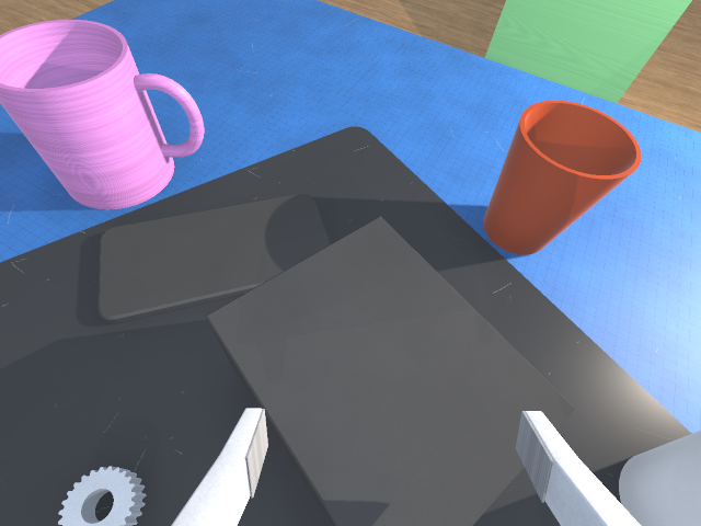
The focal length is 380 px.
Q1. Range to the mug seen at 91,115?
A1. About 240 mm.

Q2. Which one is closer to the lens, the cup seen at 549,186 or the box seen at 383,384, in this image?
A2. The box.

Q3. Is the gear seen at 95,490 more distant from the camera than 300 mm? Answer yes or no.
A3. No.

